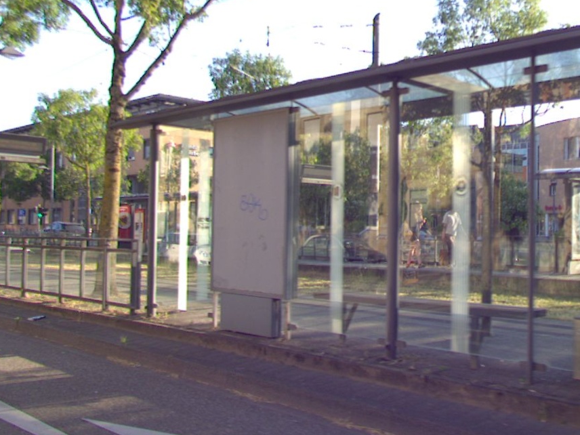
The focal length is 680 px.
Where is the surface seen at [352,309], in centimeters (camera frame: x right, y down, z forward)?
(87, 121, 917)

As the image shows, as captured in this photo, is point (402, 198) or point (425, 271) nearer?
point (402, 198)

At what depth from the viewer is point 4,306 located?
1160cm

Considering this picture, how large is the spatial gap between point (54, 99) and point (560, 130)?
170ft

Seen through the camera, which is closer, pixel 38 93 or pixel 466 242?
pixel 466 242

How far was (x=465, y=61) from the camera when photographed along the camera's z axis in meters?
5.06

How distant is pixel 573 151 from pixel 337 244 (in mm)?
70982

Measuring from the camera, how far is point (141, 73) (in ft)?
36.7

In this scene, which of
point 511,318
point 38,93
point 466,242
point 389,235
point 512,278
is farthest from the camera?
point 38,93

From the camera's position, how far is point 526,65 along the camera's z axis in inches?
180

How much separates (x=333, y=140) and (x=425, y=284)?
37.5 feet

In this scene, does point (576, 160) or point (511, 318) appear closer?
point (511, 318)

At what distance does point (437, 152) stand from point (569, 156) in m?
43.5

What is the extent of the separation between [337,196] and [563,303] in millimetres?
8329

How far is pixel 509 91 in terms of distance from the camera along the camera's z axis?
21.5ft

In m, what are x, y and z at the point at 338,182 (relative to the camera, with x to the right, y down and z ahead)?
(0.46, -0.31, 6.14)

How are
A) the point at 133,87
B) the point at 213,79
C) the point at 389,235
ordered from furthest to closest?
the point at 213,79 > the point at 133,87 > the point at 389,235

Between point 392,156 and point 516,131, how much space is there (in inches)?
540

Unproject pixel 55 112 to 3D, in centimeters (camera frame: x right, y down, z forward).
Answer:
(-1139, -511, 3634)

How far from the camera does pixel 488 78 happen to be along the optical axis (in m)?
6.48

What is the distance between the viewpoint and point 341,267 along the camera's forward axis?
6092 mm

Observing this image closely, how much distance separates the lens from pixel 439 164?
117 ft

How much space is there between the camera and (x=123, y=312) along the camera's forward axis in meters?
9.51
